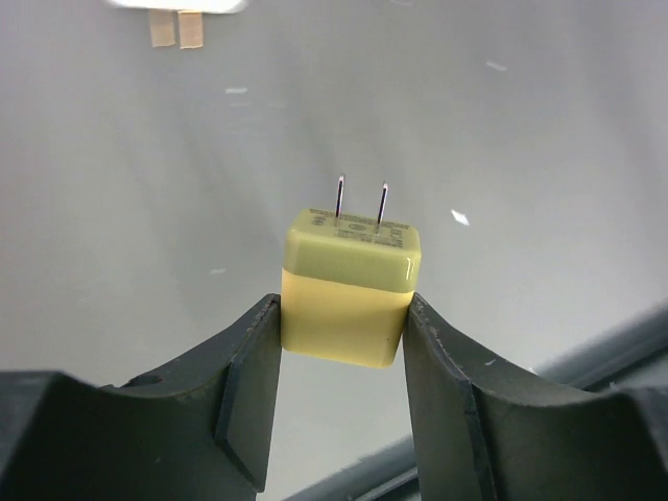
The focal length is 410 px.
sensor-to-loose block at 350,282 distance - 12.1 centimetres
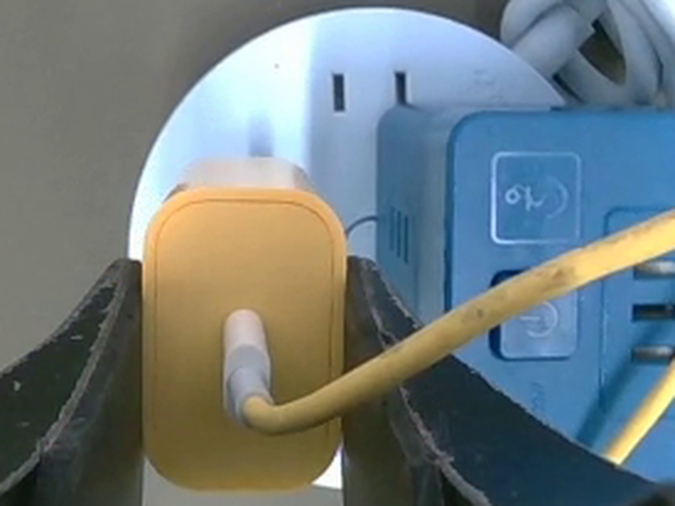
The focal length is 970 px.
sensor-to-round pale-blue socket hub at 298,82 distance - 19.5 centimetres
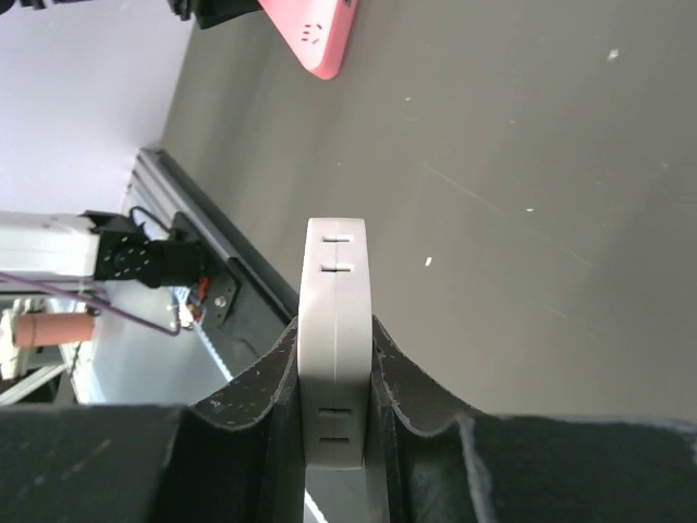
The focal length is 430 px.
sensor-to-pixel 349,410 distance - 7.2 centimetres
